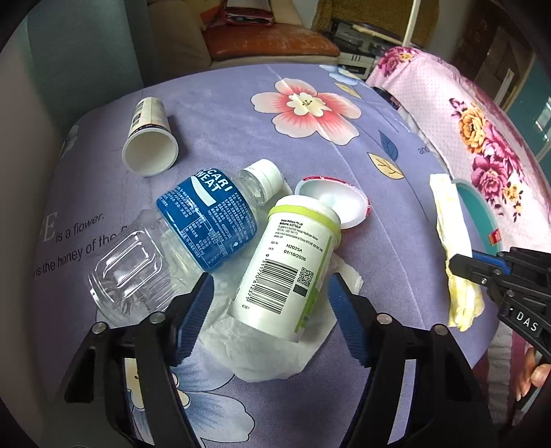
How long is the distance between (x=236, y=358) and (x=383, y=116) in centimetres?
37.5

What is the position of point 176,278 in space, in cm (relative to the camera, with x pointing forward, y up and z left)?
(15.5, -4.4, 7.5)

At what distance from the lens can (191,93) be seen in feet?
0.890

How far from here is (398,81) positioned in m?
0.482

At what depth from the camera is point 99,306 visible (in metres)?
0.087

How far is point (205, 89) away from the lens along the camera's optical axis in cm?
27.7

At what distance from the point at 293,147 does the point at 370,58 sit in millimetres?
1469

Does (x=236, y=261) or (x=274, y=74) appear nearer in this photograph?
(x=236, y=261)

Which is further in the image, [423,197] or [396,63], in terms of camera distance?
[396,63]

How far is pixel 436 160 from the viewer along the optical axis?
24.9cm

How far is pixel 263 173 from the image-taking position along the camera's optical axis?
15.1 cm

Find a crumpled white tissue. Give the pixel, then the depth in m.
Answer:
[286,355], 0.130 m

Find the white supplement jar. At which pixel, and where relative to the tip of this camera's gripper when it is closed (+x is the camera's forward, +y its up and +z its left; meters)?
(286,269), offset (-0.015, 0.010, -0.010)

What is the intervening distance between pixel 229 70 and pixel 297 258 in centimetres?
37.0

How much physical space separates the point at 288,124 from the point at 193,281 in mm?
211

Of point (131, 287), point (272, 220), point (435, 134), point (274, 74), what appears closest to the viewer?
point (131, 287)

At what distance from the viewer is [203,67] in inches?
26.15

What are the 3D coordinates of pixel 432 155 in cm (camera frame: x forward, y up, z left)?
(25.1, 10.9, -26.2)

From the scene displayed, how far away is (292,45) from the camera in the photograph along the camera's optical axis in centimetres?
68.7
